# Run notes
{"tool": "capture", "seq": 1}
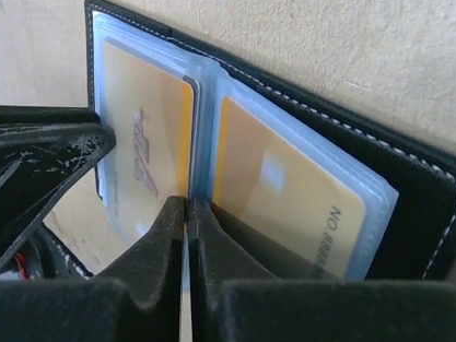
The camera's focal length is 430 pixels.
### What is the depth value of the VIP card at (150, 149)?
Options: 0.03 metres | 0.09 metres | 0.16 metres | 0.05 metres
0.16 metres

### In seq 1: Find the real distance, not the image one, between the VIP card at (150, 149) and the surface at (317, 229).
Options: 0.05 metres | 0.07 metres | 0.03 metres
0.07 metres

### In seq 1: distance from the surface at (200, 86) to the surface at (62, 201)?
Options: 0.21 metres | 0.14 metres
0.21 metres

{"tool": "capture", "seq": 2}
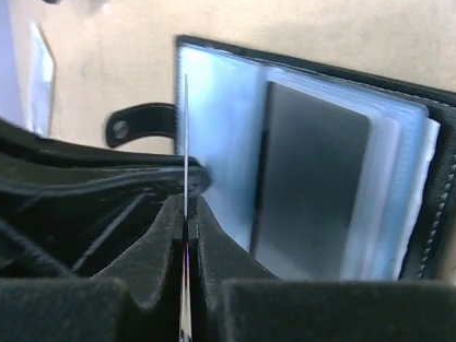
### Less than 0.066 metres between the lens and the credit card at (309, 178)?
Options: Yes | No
No

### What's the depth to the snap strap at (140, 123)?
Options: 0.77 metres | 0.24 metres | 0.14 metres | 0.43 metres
0.24 metres

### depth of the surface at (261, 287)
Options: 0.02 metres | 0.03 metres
0.03 metres

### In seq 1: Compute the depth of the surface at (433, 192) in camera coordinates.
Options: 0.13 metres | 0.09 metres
0.09 metres

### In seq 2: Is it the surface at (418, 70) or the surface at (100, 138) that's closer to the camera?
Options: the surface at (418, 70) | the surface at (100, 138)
the surface at (418, 70)

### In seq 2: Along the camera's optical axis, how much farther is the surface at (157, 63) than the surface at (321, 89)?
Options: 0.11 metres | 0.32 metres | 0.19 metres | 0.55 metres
0.11 metres

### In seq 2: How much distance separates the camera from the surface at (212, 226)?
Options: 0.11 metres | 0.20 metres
0.11 metres

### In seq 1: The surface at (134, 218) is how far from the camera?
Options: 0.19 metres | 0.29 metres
0.19 metres

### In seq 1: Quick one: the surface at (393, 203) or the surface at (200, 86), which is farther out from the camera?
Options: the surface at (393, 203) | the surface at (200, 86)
the surface at (200, 86)

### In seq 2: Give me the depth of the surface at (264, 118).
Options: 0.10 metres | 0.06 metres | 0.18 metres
0.18 metres

